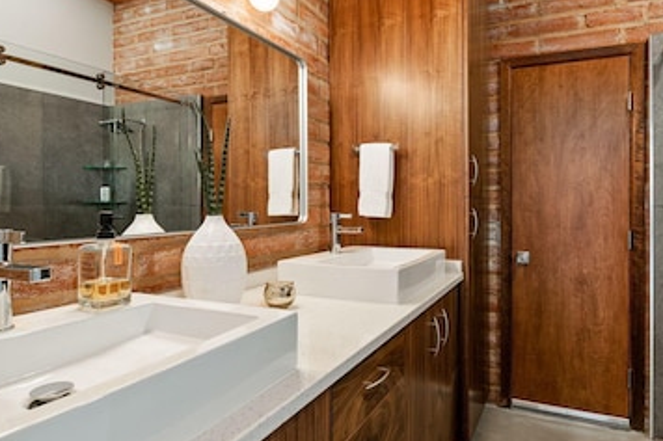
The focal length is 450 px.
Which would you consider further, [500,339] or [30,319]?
[500,339]

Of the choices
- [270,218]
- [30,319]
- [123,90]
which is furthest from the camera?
[270,218]

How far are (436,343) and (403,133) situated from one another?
99cm

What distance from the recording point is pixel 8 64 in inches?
41.3

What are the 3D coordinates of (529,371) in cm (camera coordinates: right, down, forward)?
(112, 83, 239)

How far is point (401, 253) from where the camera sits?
2.02m

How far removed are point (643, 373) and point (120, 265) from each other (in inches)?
94.2

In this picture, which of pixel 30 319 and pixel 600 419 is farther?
pixel 600 419

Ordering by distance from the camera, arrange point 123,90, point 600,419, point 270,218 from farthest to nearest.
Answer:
point 600,419 → point 270,218 → point 123,90

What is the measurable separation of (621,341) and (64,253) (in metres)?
2.41

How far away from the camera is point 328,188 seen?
2283 millimetres

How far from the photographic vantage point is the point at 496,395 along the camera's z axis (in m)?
2.47

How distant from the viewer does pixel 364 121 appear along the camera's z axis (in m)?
2.18

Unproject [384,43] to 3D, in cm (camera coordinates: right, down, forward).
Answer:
(27, -86, 210)

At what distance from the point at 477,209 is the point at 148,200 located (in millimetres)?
1526

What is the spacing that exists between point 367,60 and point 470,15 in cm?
52

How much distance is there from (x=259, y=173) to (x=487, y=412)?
181cm

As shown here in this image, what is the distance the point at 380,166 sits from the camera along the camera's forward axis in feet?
6.78

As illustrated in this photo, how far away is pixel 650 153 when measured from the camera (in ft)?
6.63

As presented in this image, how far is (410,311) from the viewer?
52.7 inches

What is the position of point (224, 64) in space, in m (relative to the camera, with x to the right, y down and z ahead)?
(-0.35, -0.54, 1.59)

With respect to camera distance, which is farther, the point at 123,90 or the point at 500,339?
the point at 500,339

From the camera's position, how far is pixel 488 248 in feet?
7.84
